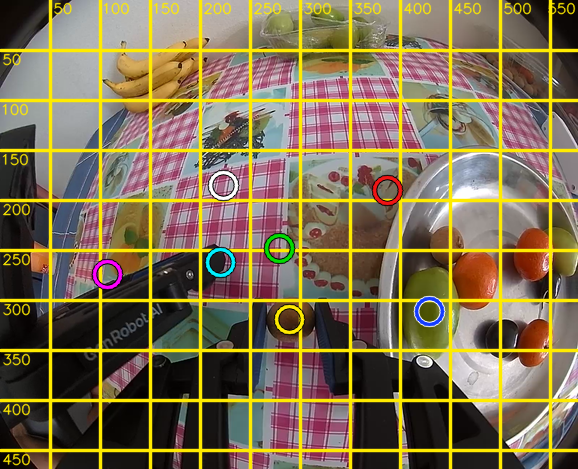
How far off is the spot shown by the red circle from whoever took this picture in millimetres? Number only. 151
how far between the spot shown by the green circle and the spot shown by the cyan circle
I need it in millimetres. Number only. 44
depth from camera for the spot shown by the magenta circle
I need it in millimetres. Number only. 210
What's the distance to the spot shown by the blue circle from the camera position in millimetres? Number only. 97
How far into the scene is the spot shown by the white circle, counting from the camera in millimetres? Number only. 191
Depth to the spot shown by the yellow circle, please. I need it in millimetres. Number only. 108
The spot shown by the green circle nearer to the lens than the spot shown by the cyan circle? no
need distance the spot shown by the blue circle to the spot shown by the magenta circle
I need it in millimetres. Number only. 323
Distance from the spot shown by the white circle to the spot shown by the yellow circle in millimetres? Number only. 137
